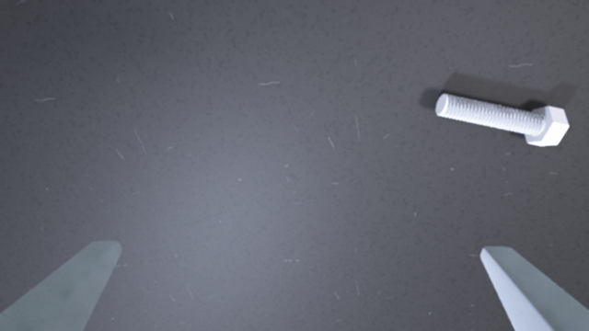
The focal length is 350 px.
Measured at the fingertips, my distance to point column 230, row 163 is 0.203 metres.
Measured at the fingertips, my distance to point column 182, row 87 is 0.202 metres.
Measured at the fingertips, my distance to the bolt is 0.213 metres.
